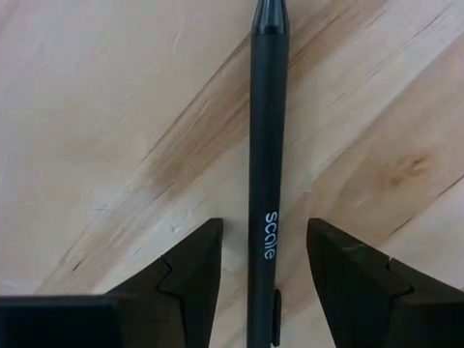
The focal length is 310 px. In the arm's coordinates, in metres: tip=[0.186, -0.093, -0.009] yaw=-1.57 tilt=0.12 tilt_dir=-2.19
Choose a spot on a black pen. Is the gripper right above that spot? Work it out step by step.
Black pen: at (271, 25)
Going straight down, the gripper lands at: (265, 231)
Gap right in the image ~ -0.003 m
Gap up in the image ~ 0.064 m
Image right, in the arm's axes = (cos(yaw), sin(yaw)) = (cos(-1.57), sin(-1.57)) = (0.001, -1.000)
Image up, in the arm's axes = (-sin(yaw), cos(yaw)) = (1.000, 0.001)
Move = gap right * image right + gap up * image up = -0.003 * (0.001, -1.000) + 0.064 * (1.000, 0.001) = (0.064, 0.003) m
Target = tip + move = (0.186, -0.093) + (0.064, 0.003) = (0.250, -0.090) m
Length of the move = sqrt(0.064**2 + 0.003**2) = 0.064 m
Lined up (within 0.02 m)? 0.064 >= 0.02, so no
